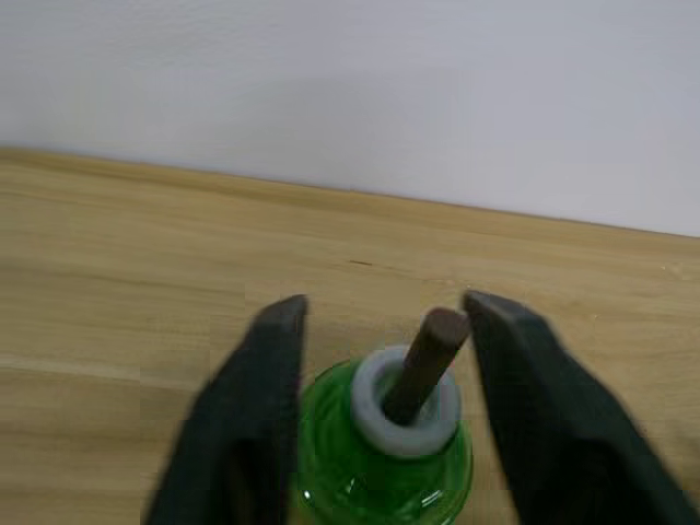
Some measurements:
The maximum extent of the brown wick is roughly 2.4 centimetres.
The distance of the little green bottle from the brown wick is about 2.0 centimetres.
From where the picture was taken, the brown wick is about 8.4 centimetres away.
